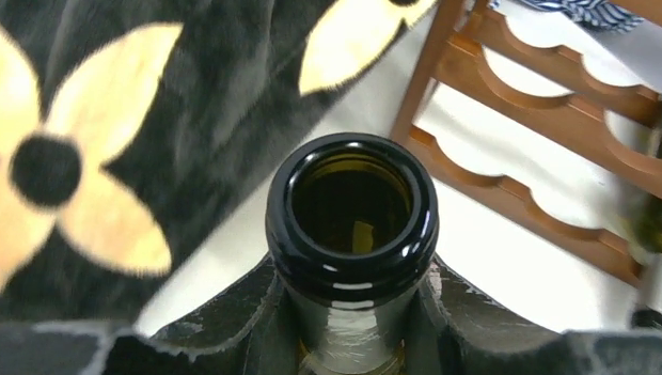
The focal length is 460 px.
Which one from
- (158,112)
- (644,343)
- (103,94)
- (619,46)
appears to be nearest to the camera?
(644,343)

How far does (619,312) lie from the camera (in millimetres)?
392

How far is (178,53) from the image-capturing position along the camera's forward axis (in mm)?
224

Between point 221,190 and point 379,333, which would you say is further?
point 221,190

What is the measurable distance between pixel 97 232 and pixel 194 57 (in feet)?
0.32

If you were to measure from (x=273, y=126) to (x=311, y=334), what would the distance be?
0.18 metres

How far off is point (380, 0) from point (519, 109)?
138 millimetres

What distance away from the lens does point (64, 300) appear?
0.23m

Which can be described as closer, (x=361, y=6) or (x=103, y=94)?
(x=103, y=94)

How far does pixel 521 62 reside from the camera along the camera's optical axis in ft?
1.73

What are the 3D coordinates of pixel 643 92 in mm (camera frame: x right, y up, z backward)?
(341, 104, -478)

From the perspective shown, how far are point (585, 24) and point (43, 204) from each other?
0.66 m

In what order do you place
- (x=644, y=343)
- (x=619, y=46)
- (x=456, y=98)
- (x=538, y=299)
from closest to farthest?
(x=644, y=343), (x=538, y=299), (x=456, y=98), (x=619, y=46)

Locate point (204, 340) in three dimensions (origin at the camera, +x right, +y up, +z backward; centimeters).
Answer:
(-1.8, -2.2, -6.9)

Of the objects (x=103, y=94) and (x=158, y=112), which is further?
(x=158, y=112)

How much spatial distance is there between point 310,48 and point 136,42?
8.9 centimetres

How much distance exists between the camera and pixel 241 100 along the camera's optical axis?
0.25m

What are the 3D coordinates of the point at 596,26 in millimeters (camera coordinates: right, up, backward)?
(364, 221, -603)

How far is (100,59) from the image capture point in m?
0.20

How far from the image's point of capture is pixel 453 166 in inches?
16.67

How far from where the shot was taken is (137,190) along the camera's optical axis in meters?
0.24

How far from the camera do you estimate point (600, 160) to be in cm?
31.9

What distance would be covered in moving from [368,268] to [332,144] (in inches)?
1.00
